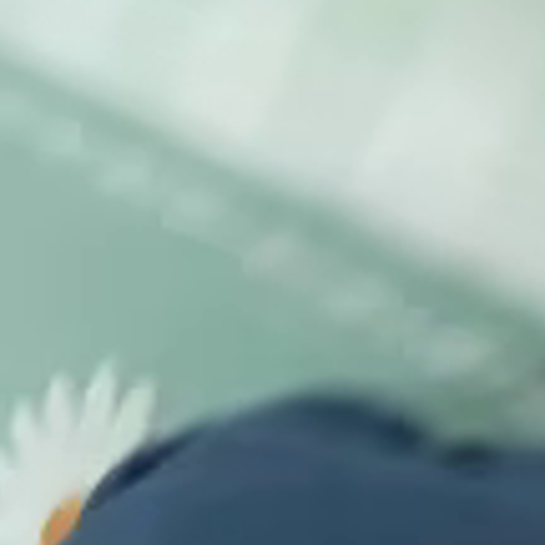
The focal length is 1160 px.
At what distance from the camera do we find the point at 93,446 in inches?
16.06

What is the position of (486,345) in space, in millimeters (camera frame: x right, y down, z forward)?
(58, 21, 330)

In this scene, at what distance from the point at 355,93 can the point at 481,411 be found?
0.342 ft

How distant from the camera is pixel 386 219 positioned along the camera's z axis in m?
0.354

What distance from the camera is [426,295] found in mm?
343

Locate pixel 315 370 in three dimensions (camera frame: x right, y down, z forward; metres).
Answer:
(0.013, 0.030, 0.360)

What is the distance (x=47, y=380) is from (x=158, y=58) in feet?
0.399

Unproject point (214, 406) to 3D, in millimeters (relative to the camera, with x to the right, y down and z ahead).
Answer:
(-18, 43, 379)

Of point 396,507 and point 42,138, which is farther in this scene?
point 42,138

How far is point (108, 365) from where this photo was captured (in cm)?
40.9

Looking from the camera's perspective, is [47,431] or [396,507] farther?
[47,431]

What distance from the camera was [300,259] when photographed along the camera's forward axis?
0.369 m

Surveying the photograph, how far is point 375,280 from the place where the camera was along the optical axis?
35.3cm

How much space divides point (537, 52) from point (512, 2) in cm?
1.7

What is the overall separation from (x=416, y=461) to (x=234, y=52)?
0.502ft

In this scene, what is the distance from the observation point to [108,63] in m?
0.428

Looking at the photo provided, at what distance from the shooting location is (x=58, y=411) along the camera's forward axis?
1.378 feet

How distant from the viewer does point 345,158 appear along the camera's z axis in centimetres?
36.5

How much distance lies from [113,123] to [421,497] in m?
0.189
